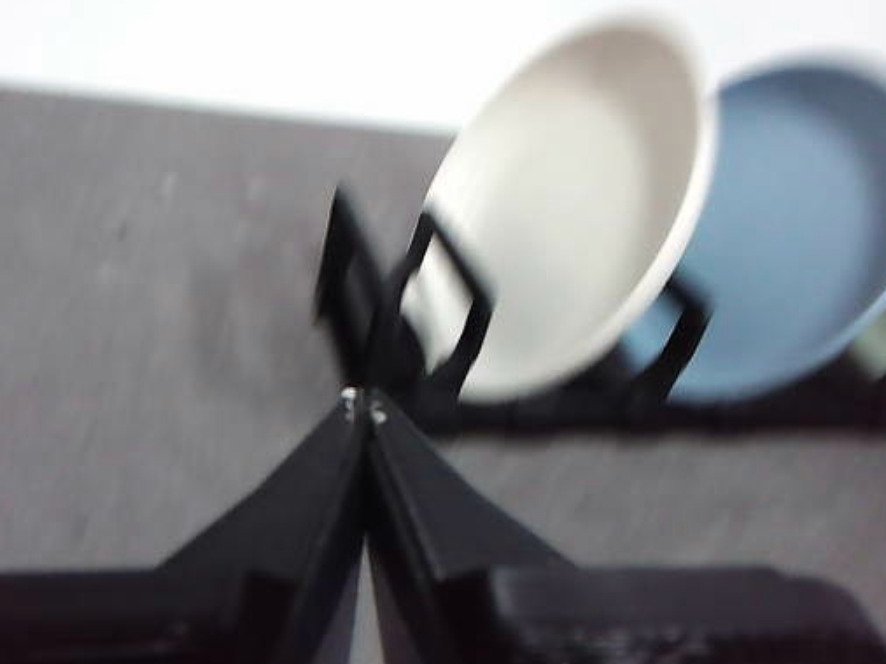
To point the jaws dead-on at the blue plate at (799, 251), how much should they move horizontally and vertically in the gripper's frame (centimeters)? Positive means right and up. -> 22.9, -7.3
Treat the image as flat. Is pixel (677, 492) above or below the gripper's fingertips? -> below
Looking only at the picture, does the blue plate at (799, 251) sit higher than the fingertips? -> yes
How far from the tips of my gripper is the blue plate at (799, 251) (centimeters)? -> 36.9
